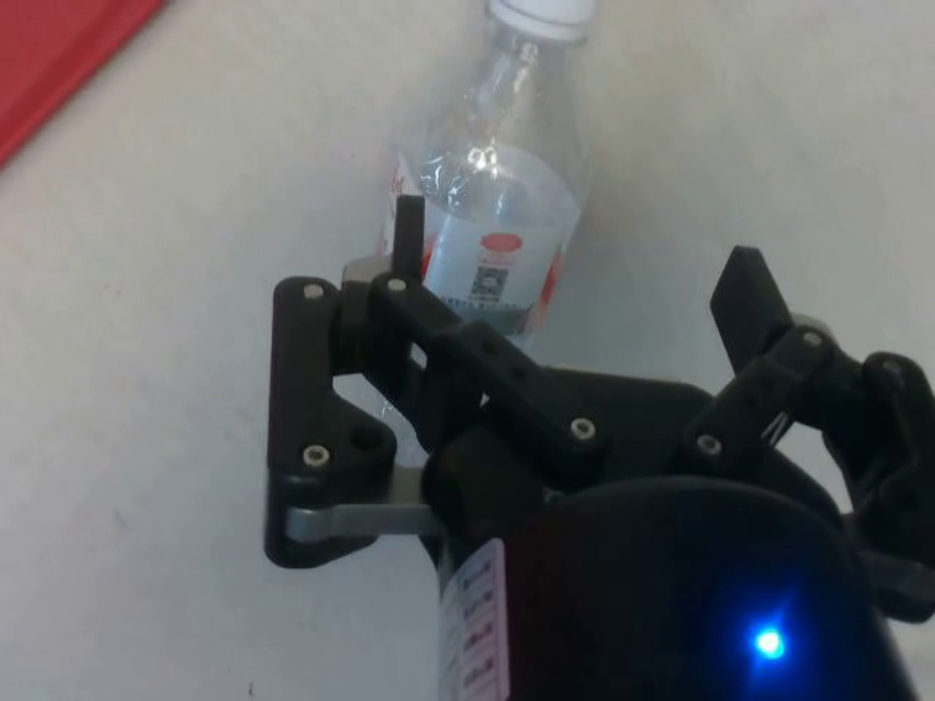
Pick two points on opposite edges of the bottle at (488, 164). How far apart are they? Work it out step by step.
Physical size: about 6.3 cm
Edge pixels: (399, 160), (585, 170)
Apparent size = sqrt((585 - 399)^2 + (170 - 160)^2) = 186 px
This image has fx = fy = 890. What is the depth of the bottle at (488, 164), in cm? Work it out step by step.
Depth = focal length * physical size / apparent size = 890 * 6.3 / 186 = 30.1 cm
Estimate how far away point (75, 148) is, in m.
0.325
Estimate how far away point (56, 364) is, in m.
0.387
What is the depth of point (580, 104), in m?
0.328
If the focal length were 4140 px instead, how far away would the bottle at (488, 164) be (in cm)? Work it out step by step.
Depth = focal length * physical size / apparent size = 4140 * 6.3 / 186 = 140.2 cm
